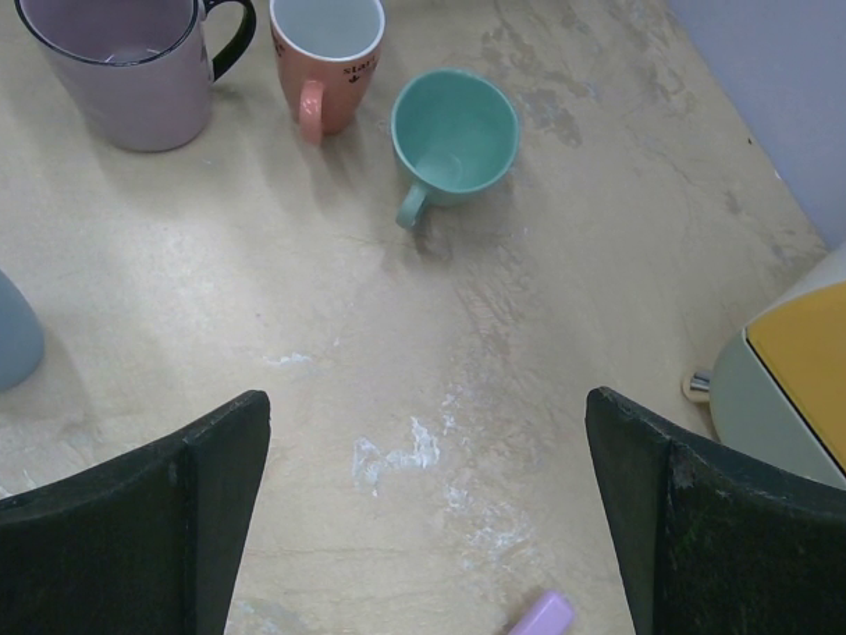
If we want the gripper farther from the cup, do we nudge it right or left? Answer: right
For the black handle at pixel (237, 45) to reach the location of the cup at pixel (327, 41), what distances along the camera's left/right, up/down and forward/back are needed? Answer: right: 6.1 cm, up: 0.0 cm, back: 0.4 cm
